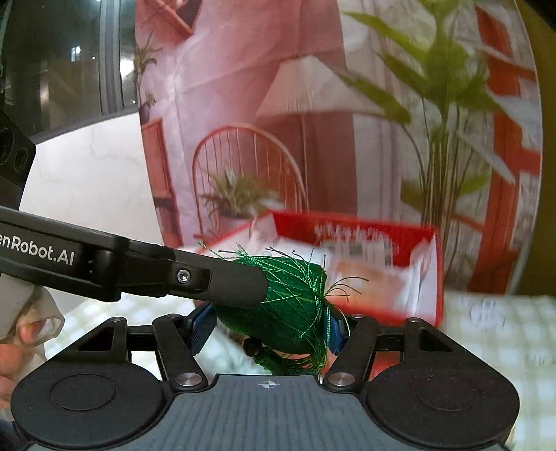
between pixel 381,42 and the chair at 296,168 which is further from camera the chair at 296,168
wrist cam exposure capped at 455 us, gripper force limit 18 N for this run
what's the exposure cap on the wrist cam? The wrist cam exposure is capped at 455 us.
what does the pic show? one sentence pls Black gripper parts around a shiny green bundle with stringy ends, with a red and white box on a pale checked cloth behind it and a pinkish backdrop with a chair and plants.
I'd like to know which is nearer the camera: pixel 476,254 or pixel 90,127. pixel 476,254
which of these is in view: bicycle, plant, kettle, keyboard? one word plant
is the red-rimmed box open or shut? open at the top
